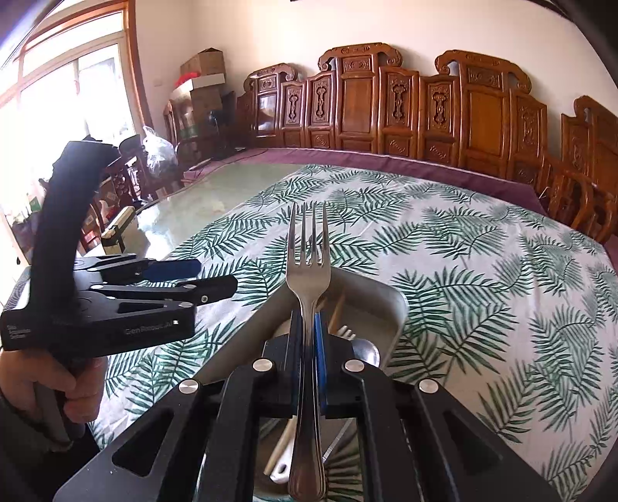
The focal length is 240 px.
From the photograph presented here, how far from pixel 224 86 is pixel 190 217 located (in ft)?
5.840

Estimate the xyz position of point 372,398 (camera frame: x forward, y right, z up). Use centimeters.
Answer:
(6.3, 2.0, -4.2)

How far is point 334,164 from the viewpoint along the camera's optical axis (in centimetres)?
102.8

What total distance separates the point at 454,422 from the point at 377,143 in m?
1.316

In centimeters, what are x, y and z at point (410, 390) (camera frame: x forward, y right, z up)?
(6.9, 3.6, -4.6)

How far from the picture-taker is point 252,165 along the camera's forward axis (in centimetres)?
80.7

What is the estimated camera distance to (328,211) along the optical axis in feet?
1.477

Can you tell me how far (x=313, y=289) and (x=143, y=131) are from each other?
2259mm

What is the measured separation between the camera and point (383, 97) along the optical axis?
0.993 meters

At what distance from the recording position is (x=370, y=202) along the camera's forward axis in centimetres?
46.3

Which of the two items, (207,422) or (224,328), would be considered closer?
(207,422)

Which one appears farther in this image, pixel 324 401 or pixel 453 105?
pixel 453 105

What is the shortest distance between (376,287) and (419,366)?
0.299 ft

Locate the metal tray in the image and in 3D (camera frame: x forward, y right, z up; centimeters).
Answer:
(394, 309), at (21.7, 8.4, -4.7)

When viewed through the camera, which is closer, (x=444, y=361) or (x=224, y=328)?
(x=444, y=361)

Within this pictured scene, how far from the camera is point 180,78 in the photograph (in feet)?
4.316

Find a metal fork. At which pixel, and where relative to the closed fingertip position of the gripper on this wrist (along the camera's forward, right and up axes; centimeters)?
(308, 286), offset (0.7, -0.1, 2.2)

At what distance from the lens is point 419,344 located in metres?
0.215

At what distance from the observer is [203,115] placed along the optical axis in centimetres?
147.3
